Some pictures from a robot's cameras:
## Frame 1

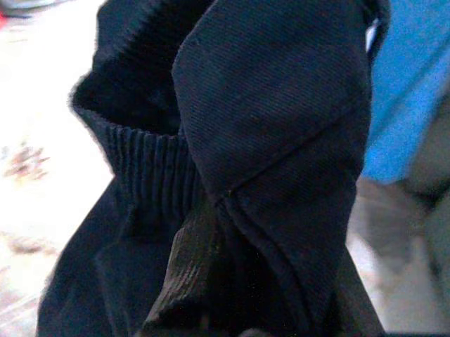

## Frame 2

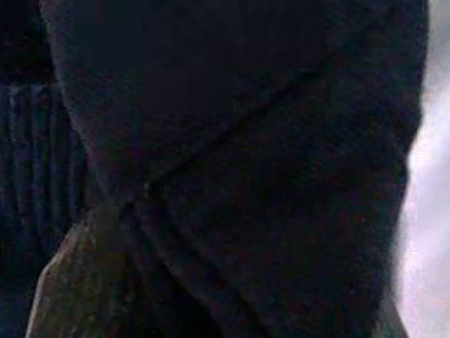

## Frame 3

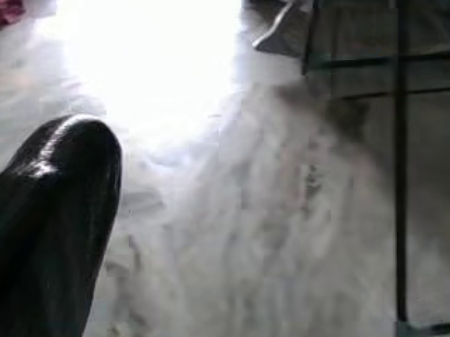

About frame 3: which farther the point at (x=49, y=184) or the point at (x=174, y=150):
point at (x=174, y=150)
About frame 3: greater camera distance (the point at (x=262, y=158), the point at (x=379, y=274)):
point at (x=262, y=158)
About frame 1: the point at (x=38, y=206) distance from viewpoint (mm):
873
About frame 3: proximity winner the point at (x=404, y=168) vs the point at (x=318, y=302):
point at (x=404, y=168)
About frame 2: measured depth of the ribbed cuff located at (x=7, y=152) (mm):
88
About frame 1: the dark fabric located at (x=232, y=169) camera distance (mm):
59
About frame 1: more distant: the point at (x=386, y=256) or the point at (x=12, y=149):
point at (x=12, y=149)
